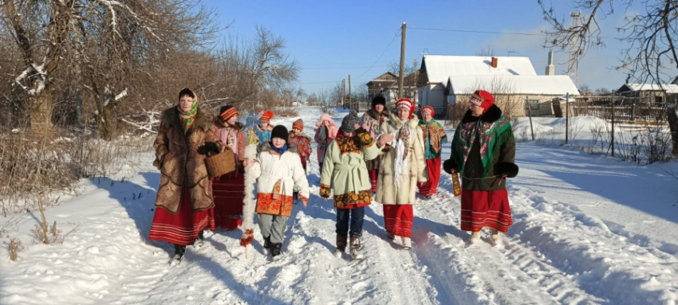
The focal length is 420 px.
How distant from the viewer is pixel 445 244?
5004mm

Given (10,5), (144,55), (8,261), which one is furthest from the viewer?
(144,55)

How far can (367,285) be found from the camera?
13.1 ft

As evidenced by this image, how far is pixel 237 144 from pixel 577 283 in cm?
434

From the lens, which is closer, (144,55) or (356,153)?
(356,153)

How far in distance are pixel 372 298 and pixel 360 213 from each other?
1.19m

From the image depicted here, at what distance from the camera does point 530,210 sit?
5.94 meters

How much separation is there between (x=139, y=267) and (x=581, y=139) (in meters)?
15.0

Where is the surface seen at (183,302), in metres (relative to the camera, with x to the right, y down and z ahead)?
(-1.42, 1.36, 3.77)

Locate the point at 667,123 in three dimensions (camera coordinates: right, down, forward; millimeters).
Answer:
(8075, -726, 10219)

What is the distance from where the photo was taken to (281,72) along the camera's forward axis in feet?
129

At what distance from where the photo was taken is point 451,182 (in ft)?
28.8

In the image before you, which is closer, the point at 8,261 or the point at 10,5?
the point at 8,261

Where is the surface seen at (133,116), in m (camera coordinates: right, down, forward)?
(-7.83, -1.37, 15.84)

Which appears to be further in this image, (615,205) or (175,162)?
(615,205)

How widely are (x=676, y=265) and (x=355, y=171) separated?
10.2ft

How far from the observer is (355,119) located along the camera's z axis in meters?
4.77

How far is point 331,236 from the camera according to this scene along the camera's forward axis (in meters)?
5.52

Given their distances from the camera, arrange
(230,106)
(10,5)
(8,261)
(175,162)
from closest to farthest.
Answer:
(8,261)
(175,162)
(230,106)
(10,5)

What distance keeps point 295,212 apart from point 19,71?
9880 mm

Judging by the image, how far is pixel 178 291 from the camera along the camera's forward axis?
4.01 metres

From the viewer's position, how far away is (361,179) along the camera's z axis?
186 inches

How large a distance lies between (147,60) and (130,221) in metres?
8.36
